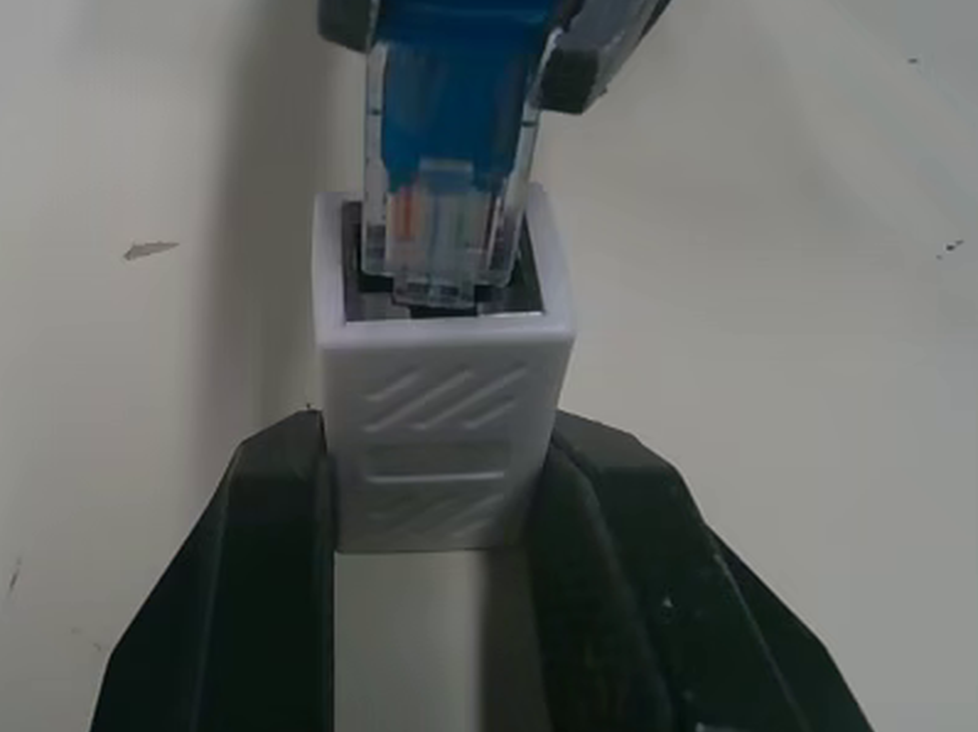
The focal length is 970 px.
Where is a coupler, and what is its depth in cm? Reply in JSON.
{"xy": [441, 428], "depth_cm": 8.3}
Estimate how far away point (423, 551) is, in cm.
10.1
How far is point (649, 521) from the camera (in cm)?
7.2
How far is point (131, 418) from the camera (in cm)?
11.7
